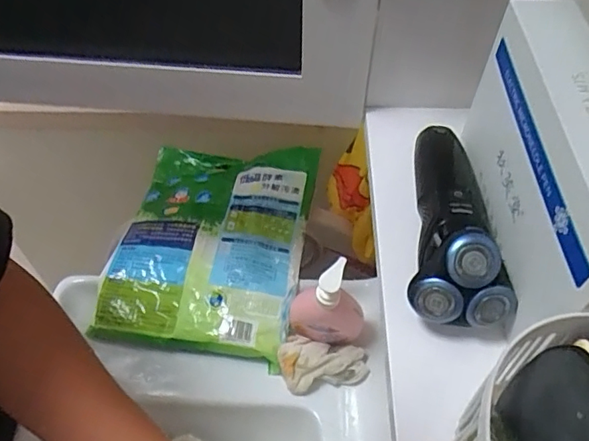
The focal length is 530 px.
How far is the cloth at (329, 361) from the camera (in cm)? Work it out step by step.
Edges: (279, 366), (368, 366)
Actual size ≈ 11.2 cm
Size in the image = 368 - 279 = 89 px
Depth = focal length · actual size / size in the image = 530 · 11.2 / 89 = 66.7 cm
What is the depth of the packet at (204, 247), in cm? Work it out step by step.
Edges: (319, 148), (272, 374)
Actual size ≈ 33.2 cm
Size in the image = √((319 - 272)² + (374 - 148)²) = 231 px
Depth = focal length · actual size / size in the image = 530 · 33.2 / 231 = 76.2 cm
